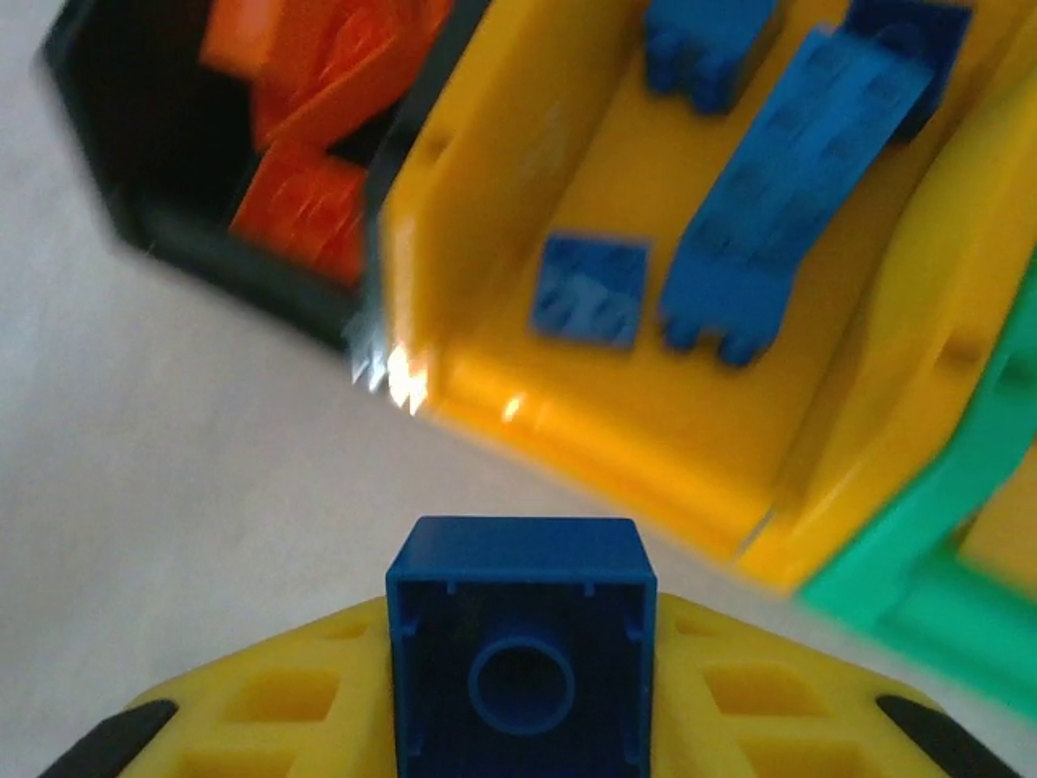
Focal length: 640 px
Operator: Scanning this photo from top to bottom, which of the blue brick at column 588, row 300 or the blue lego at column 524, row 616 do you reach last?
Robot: The blue lego
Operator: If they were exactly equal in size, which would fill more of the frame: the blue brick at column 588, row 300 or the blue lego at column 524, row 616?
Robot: The blue lego
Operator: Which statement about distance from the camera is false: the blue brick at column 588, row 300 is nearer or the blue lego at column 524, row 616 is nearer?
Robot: The blue brick is nearer
